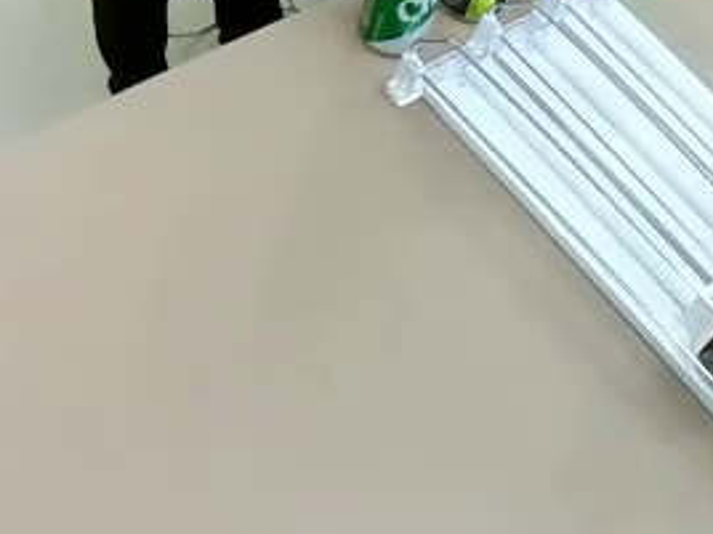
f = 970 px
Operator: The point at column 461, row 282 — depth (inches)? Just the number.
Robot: 23.7
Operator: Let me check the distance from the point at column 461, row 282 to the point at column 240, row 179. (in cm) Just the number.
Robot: 15.4
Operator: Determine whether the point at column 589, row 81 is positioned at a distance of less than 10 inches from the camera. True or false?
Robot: False.
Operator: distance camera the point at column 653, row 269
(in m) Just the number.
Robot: 0.628
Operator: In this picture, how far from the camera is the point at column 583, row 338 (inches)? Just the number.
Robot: 23.6
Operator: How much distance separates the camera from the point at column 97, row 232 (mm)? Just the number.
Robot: 574
